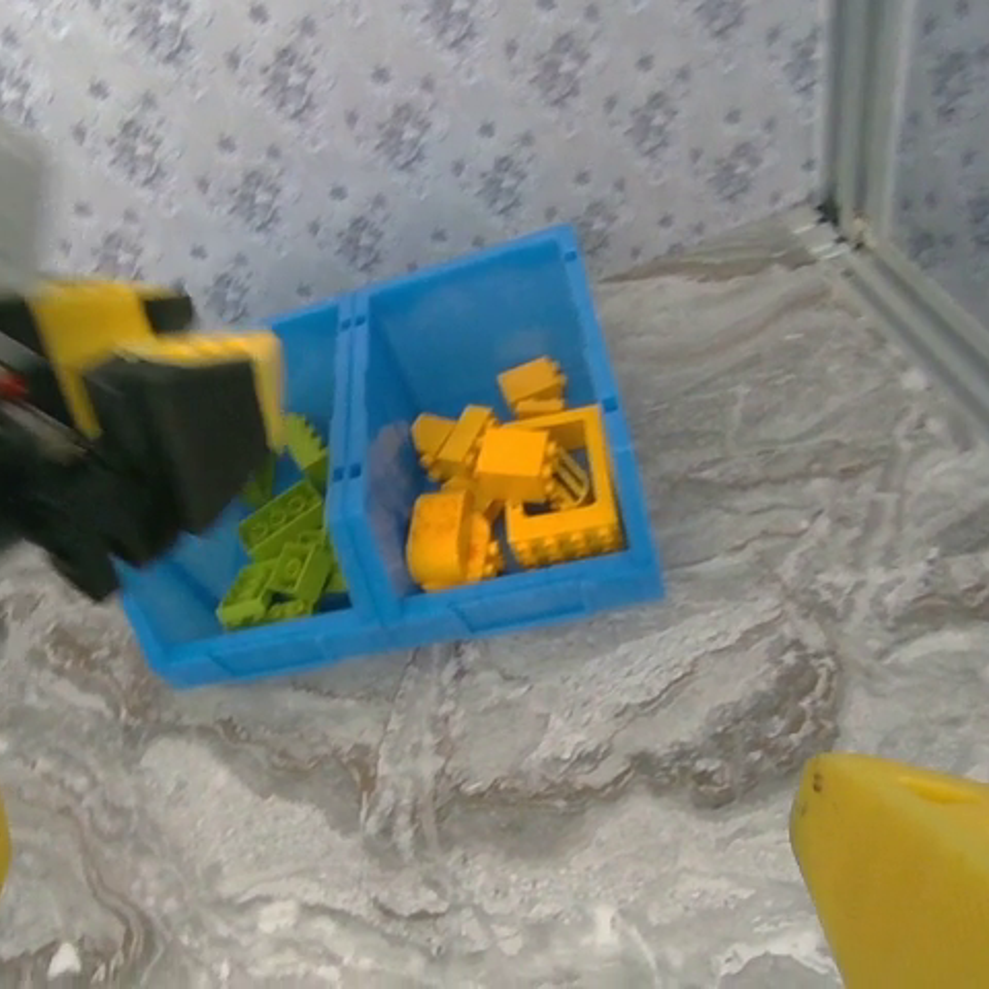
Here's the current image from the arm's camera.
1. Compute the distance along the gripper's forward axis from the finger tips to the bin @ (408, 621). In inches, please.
About 12.1 in.
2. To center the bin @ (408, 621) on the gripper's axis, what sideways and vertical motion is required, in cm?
Go 1.1 cm right and 18.3 cm down.
